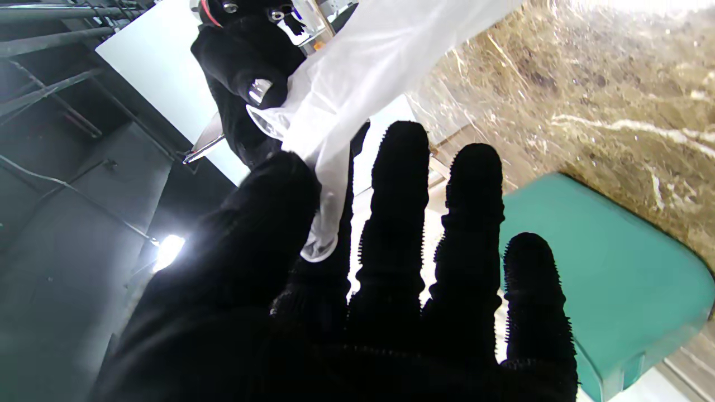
Q1. The spot at pixel 67,201 to the spot at pixel 642,223, how far (metres)? Roughly is fine. Tell me briefly.
A1. Best guess: 3.28 m.

Q2. how far is it the spot at pixel 231,216 to the spot at pixel 587,252
Answer in metres. Roughly is fine. Tell me briefly.
A2. It's about 0.37 m.

Q3. Is it more than 6 m from the camera to the spot at pixel 67,201? Return a boolean.
A3. false

Q4. The spot at pixel 231,216 closer than 0.16 m to the lens? Return a boolean.
A4. true

Q5. Based on this photo, what's the distance between the spot at pixel 472,225 and the spot at pixel 246,282 (metres)? Roughly is fine. Tell me briefly.
A5. Approximately 0.08 m.

Q6. Is the spot at pixel 587,252 in front of the spot at pixel 516,246, as seen from the camera? Return a boolean.
A6. false

